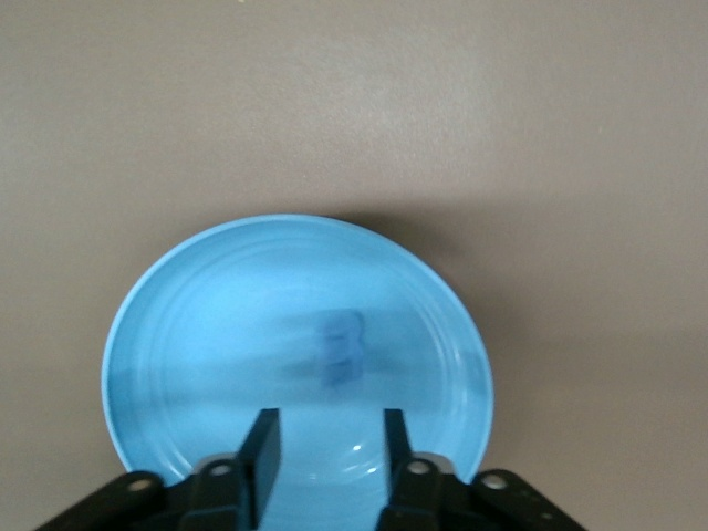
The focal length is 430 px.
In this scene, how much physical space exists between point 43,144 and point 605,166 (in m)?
0.278

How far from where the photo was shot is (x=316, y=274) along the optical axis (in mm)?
214

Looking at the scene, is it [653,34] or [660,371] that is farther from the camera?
[660,371]

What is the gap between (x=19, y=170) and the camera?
0.215m

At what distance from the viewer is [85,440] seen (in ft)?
0.819

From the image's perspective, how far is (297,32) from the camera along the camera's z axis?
0.649 feet

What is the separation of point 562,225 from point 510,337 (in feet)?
0.211

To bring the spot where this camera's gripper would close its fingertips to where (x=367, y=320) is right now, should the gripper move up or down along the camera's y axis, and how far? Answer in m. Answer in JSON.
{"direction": "up", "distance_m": 0.037}

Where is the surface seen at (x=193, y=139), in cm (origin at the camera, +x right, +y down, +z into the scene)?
(-8.1, -6.4, 21.0)

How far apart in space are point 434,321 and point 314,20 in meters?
0.153

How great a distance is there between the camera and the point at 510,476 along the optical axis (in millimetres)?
109

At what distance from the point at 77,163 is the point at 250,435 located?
16.8cm

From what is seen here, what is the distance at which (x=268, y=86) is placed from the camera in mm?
204

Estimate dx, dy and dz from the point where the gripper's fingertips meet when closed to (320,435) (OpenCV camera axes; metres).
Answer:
(-0.010, 0.028, 0.070)

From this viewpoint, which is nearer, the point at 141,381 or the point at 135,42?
the point at 135,42

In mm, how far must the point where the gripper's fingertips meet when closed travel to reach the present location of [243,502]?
63

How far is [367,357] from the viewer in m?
0.226

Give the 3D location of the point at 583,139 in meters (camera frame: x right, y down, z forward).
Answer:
(0.109, -0.063, 0.205)

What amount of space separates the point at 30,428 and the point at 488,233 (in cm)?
28.2

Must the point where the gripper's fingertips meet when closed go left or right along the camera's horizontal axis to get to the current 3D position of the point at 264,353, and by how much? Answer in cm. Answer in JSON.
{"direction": "left", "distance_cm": 3.8}

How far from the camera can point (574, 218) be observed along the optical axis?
21.4 cm

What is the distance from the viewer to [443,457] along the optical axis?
192 millimetres

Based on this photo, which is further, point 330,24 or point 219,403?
point 219,403

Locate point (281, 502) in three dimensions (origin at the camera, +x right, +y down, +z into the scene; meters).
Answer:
(-0.043, 0.132, 0.242)

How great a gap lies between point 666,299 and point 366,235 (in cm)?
16.3
